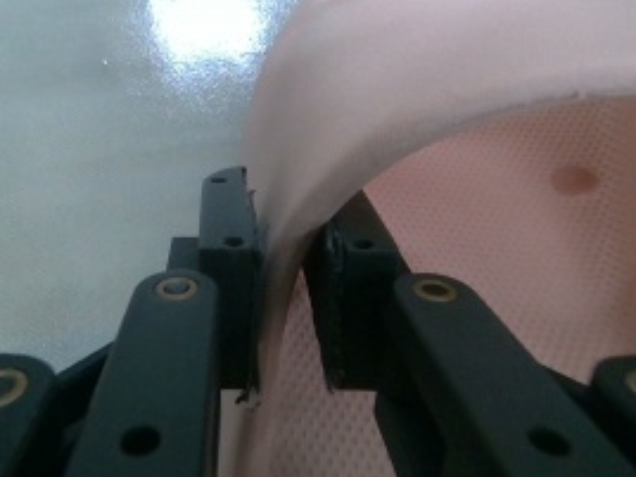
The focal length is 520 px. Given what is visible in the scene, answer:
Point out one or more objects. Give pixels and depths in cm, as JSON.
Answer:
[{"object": "pink slipper", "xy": [504, 91], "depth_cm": 8.0}]

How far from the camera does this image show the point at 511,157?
0.18 m

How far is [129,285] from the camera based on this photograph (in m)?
0.14

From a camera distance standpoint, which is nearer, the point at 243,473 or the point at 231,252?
the point at 231,252

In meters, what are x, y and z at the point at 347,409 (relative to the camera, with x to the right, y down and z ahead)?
(0.006, 0.039, 0.122)

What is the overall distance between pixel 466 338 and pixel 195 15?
175 mm

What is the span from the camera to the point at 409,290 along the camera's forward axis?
0.258 feet

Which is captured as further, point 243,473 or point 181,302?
point 243,473

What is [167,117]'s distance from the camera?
0.551 feet

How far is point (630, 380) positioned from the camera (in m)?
0.07

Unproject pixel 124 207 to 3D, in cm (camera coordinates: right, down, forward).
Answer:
(-5.8, -0.9, 14.8)

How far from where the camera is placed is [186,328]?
67 millimetres

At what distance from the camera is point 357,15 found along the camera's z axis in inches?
4.19

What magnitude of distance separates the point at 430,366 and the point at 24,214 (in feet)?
0.41

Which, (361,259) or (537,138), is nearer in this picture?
(361,259)

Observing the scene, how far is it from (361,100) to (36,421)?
0.07 metres

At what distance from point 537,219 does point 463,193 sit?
2.5 cm

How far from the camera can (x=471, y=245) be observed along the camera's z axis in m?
0.17
